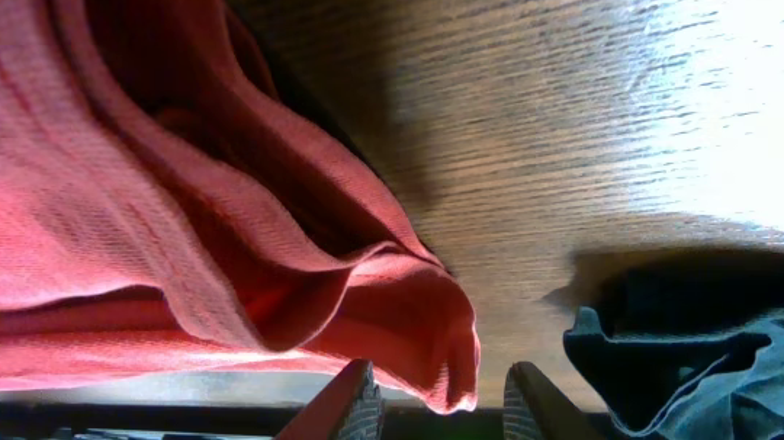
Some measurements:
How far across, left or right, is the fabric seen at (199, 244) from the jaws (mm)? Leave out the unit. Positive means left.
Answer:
30
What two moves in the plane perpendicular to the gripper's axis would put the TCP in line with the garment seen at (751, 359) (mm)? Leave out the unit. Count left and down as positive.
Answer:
-94, 28
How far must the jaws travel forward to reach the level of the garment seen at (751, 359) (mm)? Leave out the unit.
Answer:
38
